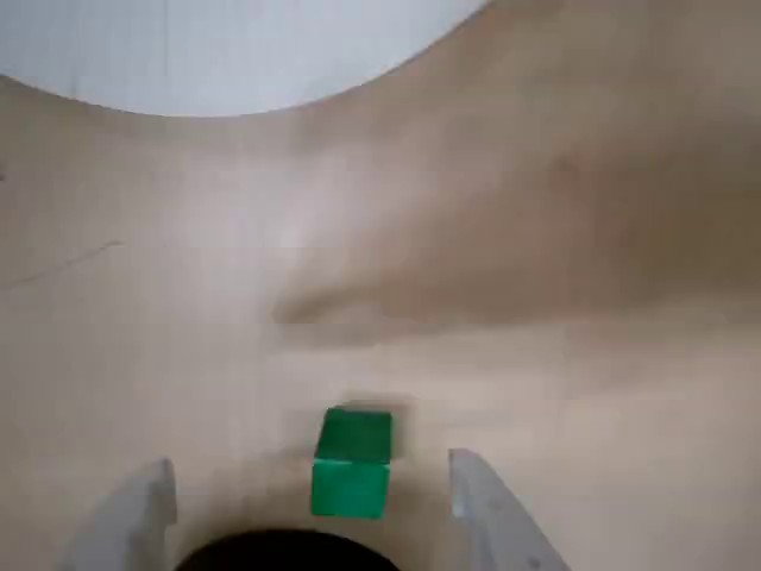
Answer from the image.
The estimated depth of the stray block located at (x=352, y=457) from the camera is 0.113 meters.
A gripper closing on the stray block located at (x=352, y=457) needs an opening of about 0.020 meters.
